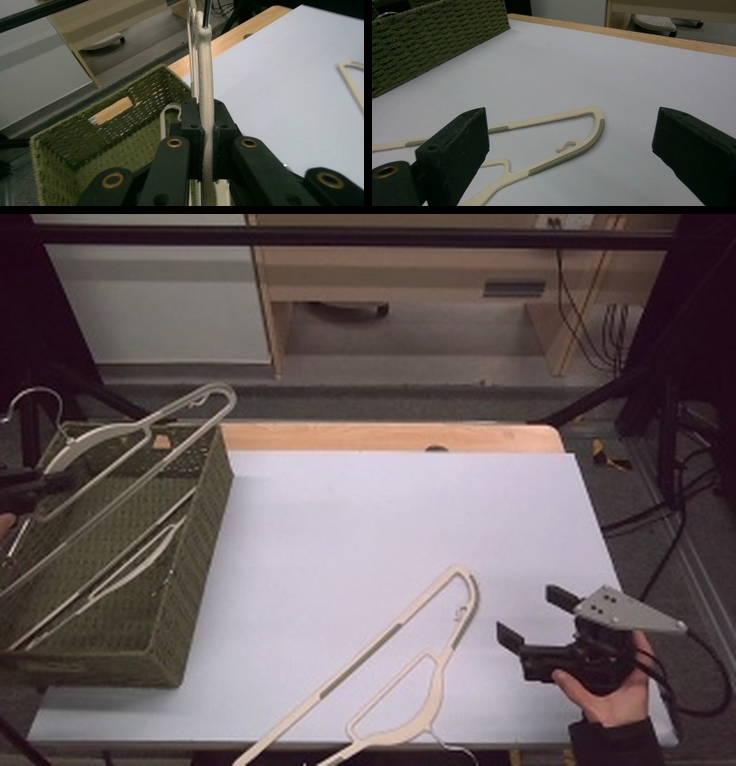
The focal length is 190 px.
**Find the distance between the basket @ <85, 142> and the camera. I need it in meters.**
0.357

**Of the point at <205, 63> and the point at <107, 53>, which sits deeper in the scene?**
point at <107, 53>

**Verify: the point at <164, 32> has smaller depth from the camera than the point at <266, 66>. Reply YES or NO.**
NO

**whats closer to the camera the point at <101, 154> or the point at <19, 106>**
point at <101, 154>

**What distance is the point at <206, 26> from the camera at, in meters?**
0.081

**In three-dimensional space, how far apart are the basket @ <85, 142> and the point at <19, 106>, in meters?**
1.240

